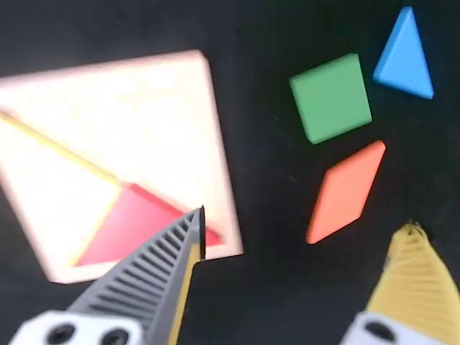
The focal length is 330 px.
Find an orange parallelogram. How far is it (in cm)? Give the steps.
Position in the image: (346, 190)
Edges: (322, 183), (366, 200)
Apparent size = sqrt((366 - 322)^2 + (200 - 183)^2) = 47 px
Actual size ≈ 2.9 cm
Distance = focal length * actual size / apparent size = 330 * 2.9 / 47 = 20.4 cm
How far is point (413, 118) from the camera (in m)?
0.174
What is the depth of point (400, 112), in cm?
17.3
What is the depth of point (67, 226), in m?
0.191
